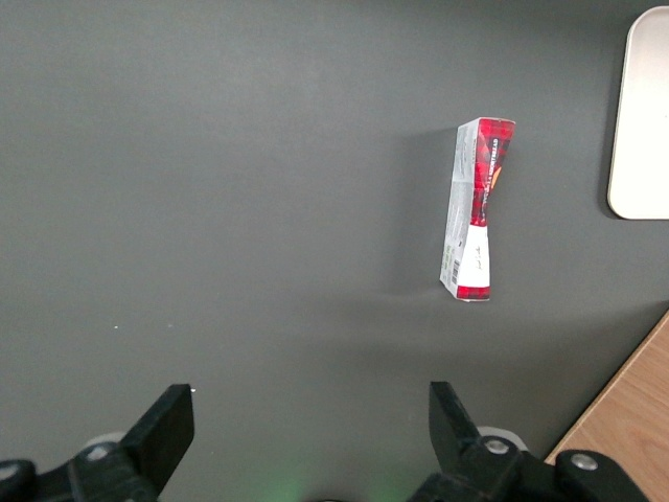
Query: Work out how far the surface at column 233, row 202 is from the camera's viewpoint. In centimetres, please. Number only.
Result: 56.8
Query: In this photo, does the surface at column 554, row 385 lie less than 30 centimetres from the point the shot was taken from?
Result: No.
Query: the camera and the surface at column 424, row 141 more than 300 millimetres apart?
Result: Yes.
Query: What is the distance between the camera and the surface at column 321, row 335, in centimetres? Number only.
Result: 60.4
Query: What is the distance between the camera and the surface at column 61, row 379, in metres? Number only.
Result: 0.627
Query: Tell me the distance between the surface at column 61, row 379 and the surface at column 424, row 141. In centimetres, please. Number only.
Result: 65.3
